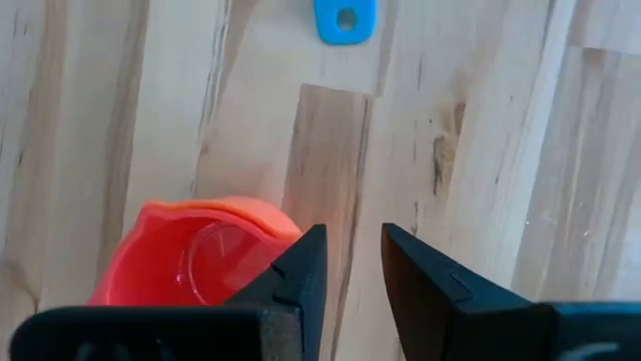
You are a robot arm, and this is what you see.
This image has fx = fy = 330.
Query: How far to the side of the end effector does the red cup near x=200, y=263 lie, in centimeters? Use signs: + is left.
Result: 7.9
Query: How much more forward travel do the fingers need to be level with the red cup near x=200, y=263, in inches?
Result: 2.1
